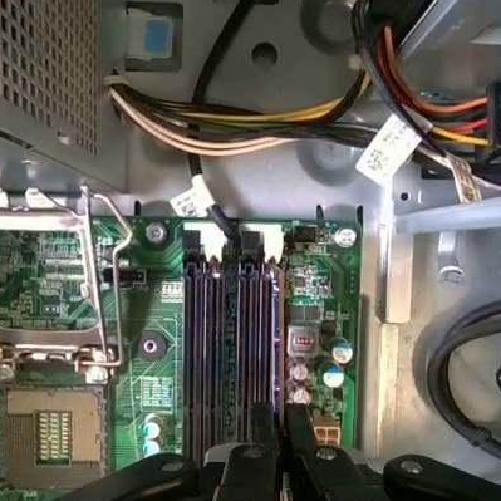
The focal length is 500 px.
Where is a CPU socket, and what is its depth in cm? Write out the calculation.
Location: (49, 435)
Edge pixels: (1, 439), (105, 437)
Apparent size = √((105 − 1)² + (439 − 437)²) = 104 px
True size ≈ 4.1 cm
Distance from the camera = focal length × true size / apparent size = 500 × 4.1 / 104 = 19.7 cm
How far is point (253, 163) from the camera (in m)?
0.20
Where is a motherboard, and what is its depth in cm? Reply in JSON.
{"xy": [145, 392], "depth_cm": 19.4}
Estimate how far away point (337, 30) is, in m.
0.20
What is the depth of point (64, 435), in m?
0.19
